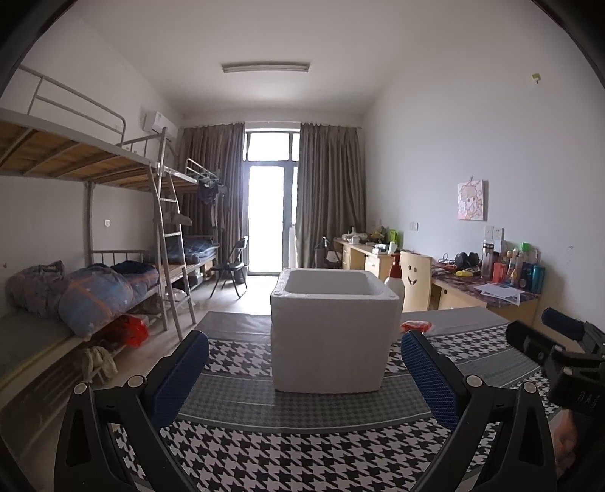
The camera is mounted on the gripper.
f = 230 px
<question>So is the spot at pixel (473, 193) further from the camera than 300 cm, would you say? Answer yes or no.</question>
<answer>No.</answer>
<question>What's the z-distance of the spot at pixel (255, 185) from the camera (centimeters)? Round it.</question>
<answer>370 cm.</answer>
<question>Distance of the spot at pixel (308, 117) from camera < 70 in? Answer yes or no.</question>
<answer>No.</answer>
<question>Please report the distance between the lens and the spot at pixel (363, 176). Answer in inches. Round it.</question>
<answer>143 in.</answer>
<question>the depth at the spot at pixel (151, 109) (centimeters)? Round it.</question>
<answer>224 cm.</answer>
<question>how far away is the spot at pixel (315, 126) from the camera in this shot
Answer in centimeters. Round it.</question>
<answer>343 cm.</answer>
